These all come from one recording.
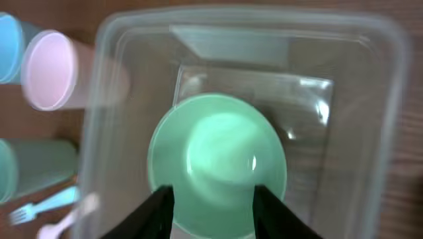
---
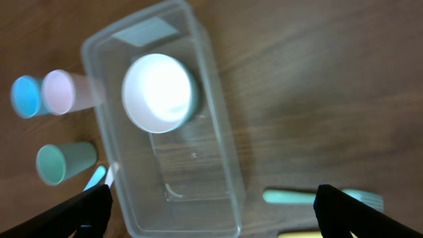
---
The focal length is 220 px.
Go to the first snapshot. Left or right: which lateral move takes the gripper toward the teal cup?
left

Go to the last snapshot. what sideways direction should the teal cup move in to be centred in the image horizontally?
right

